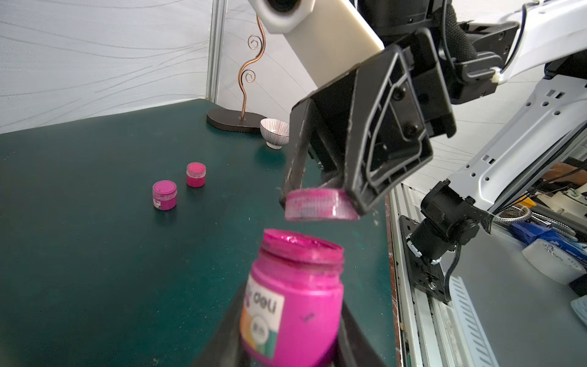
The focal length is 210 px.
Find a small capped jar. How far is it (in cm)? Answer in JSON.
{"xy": [164, 194], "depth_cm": 31.7}
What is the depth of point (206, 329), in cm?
22.6
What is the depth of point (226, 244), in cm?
31.6
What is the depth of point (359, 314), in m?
0.295
